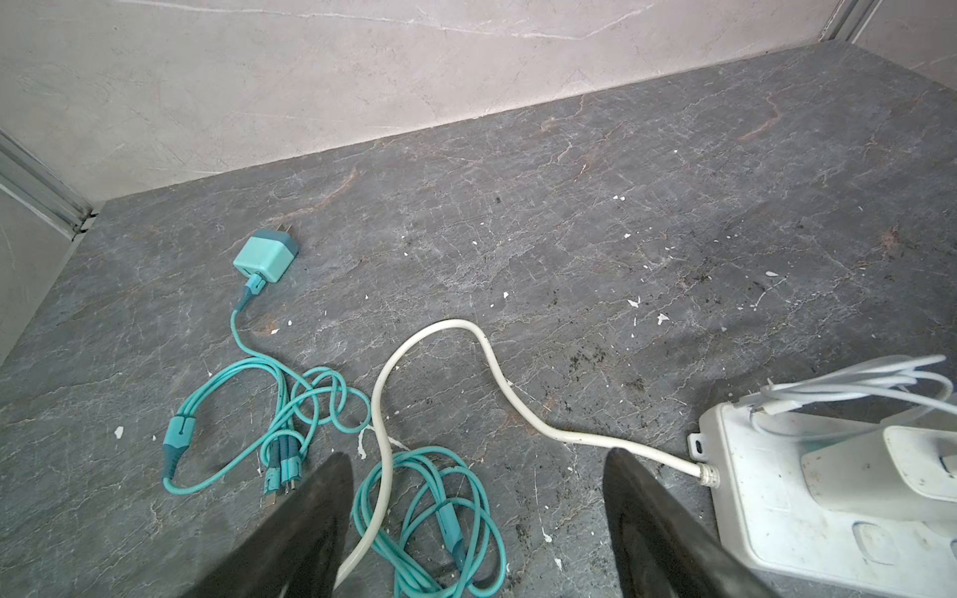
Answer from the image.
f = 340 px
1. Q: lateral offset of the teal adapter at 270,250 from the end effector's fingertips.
For the teal adapter at 270,250: 20.9 centimeters to the left.
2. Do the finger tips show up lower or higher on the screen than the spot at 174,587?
In the picture, the finger tips appear higher than the spot at 174,587.
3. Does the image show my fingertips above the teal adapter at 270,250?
No.
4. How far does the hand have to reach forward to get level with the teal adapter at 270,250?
Close to 25.4 centimeters.
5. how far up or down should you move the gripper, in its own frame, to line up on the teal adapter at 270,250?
In gripper coordinates, the vertical correction needed to align with the teal adapter at 270,250 is 3.5 centimeters down.
